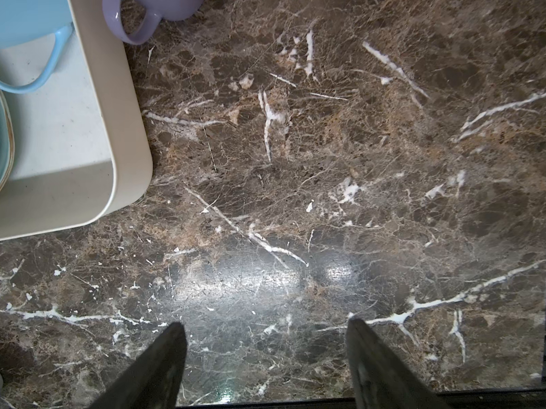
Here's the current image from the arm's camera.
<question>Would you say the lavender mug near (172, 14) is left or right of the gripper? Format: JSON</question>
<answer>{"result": "left"}</answer>
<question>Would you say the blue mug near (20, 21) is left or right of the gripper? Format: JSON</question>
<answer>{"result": "left"}</answer>
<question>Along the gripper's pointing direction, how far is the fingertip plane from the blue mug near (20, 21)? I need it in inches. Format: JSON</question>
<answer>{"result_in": 8}</answer>
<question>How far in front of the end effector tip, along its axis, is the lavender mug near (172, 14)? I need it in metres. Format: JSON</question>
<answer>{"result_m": 0.22}</answer>
